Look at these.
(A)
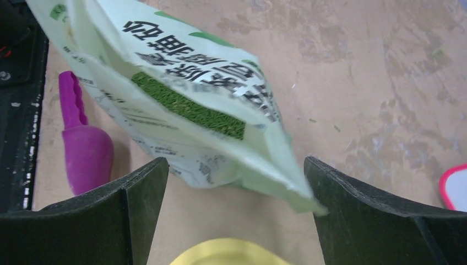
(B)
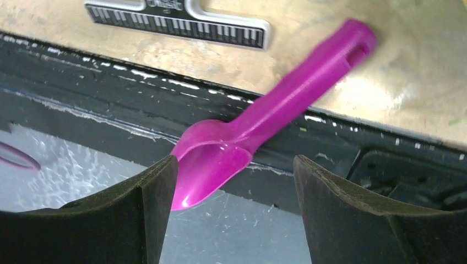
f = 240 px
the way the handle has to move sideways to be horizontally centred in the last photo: left.
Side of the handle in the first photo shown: left.
